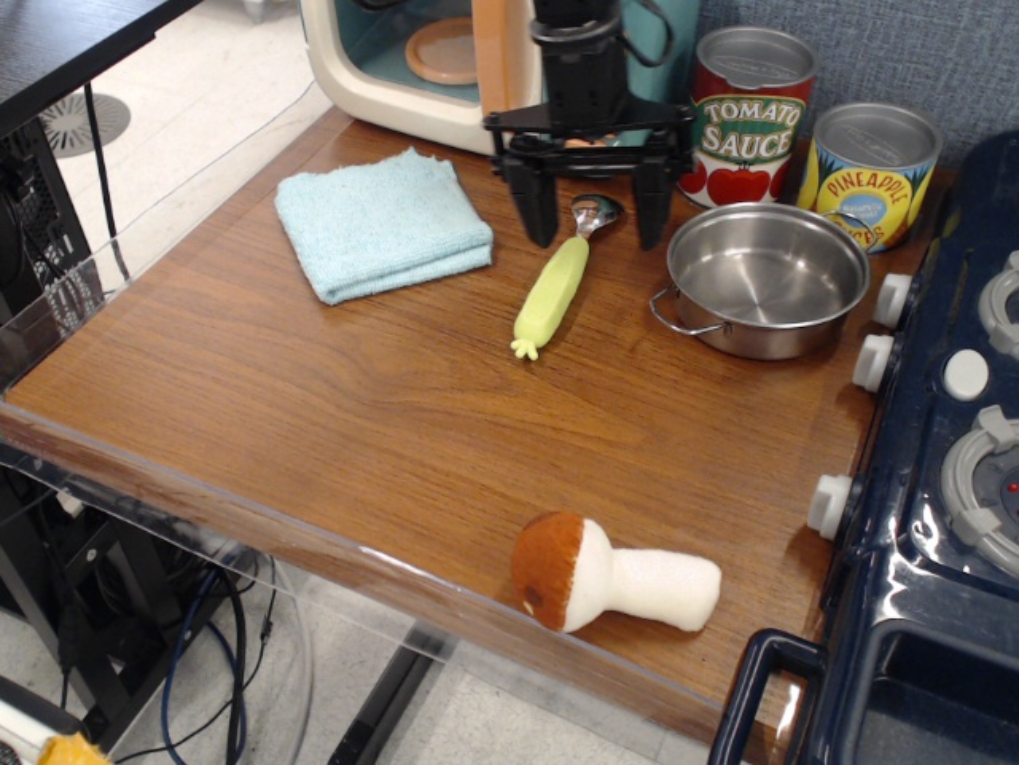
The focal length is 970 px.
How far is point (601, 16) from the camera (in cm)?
41.9
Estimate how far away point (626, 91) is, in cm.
47.0
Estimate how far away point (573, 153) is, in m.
0.469
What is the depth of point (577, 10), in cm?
41.4
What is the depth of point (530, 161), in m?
0.470
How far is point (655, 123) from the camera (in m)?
0.440
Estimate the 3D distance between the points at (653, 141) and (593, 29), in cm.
6.0
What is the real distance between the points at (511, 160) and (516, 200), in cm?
2.1
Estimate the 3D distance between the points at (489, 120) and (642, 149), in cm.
7.6
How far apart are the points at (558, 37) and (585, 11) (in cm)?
1.5
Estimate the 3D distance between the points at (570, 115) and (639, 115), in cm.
3.2
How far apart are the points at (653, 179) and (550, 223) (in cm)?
6.9
